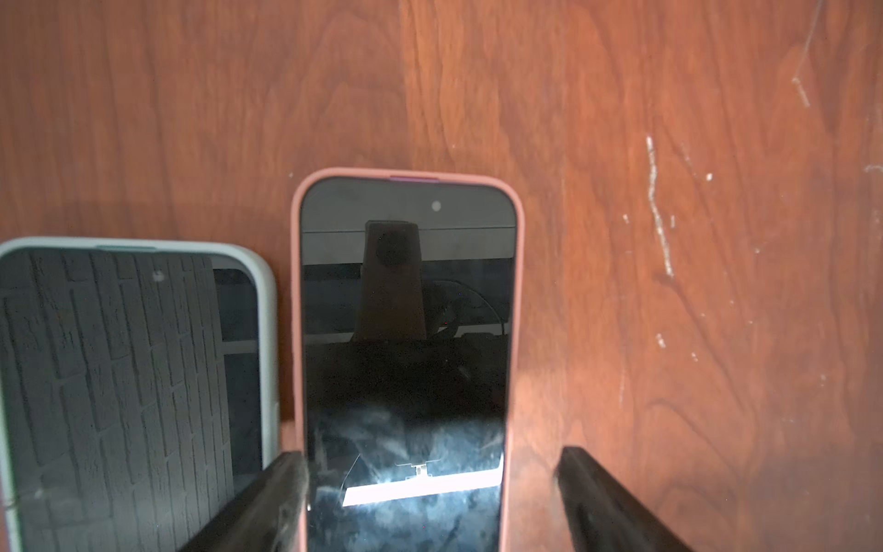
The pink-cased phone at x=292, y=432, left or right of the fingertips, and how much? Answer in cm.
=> Something like 5.3 cm left.
